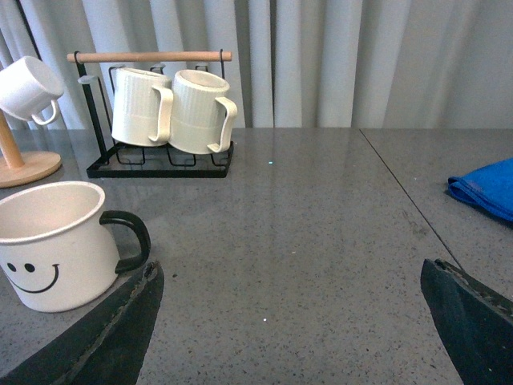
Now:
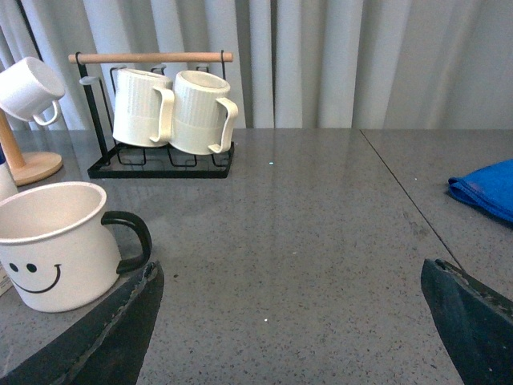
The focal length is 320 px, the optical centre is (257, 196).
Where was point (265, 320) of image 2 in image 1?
[264, 320]
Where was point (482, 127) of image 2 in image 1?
[482, 127]
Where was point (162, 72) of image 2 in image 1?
[161, 71]
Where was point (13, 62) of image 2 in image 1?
[11, 61]
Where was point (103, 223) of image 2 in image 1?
[101, 222]
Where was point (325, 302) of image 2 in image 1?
[324, 302]
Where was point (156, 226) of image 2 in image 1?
[155, 226]
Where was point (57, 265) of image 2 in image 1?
[55, 265]
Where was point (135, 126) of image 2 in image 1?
[134, 125]
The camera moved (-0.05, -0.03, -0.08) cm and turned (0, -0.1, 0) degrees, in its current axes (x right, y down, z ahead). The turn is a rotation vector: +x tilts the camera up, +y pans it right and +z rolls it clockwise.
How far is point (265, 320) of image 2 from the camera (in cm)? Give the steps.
Same point in image 1: (264, 320)
Lens distortion: small
Without the rotation = (264, 320) rotated by (0, 0.1, 0) degrees = (265, 320)
Parallax in x = 265 - 265 = 0 px, too small to triangulate
Depth ~ 27.0 cm
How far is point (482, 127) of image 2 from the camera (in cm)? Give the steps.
Same point in image 1: (482, 127)
Lens distortion: small
Without the rotation = (482, 127) rotated by (0, 0.1, 0) degrees = (483, 127)
Parallax in x = 483 - 482 = 1 px, too small to triangulate
Depth ~ 71.4 cm
